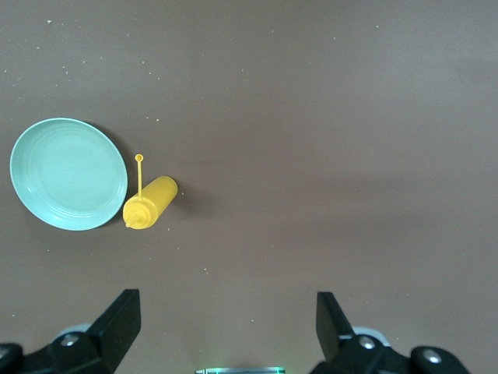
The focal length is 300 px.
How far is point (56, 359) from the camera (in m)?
0.097
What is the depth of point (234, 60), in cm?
49.8
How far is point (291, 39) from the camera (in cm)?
49.3
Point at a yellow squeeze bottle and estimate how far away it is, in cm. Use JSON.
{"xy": [144, 208], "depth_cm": 40.3}
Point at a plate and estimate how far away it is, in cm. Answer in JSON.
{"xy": [68, 171], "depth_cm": 53.3}
